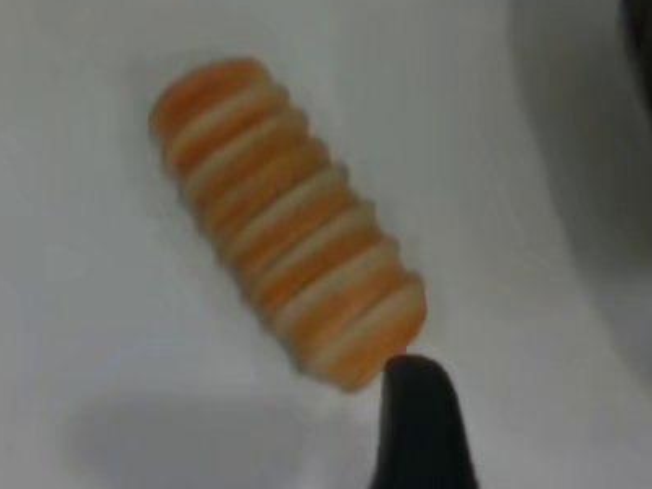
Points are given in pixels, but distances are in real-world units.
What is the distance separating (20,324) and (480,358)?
196 millimetres

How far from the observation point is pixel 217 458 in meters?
0.414

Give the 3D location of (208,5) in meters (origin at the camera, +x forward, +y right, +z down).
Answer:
(0.453, -0.054, -0.110)

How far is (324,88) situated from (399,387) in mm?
342

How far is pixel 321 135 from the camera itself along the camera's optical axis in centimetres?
44.5

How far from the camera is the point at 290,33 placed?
17.83 inches

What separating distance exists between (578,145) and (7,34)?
262 millimetres

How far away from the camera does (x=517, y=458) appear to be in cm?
42.4

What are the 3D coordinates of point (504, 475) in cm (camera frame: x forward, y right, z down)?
(42.2, 7.3, 9.5)

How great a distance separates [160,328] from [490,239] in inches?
5.84

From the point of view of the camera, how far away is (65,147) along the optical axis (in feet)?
1.425

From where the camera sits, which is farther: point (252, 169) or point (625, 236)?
point (625, 236)

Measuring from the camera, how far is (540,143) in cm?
45.2

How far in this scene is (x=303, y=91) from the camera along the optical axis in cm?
44.8

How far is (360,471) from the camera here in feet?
1.370

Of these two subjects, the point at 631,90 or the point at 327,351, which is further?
the point at 631,90

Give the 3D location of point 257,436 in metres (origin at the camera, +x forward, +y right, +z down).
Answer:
(0.417, -0.028, 0.080)

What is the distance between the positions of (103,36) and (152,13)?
0.025 m

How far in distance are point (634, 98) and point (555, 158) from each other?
4.7 cm

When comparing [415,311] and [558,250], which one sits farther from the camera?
[558,250]

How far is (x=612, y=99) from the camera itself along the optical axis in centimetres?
45.9
